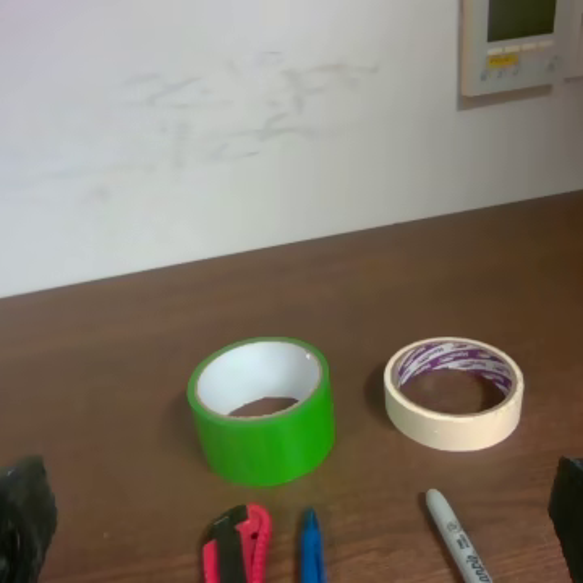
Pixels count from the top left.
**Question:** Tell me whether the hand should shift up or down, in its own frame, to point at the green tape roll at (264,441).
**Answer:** down

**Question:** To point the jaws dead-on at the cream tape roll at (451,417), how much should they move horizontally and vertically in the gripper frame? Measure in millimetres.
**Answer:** right by 87 mm, down by 131 mm

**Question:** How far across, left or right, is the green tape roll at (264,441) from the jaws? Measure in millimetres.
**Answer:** left by 25 mm

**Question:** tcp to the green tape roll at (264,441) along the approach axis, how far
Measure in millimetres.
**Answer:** 167 mm

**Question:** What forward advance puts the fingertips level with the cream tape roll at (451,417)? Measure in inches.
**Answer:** 7.4 in

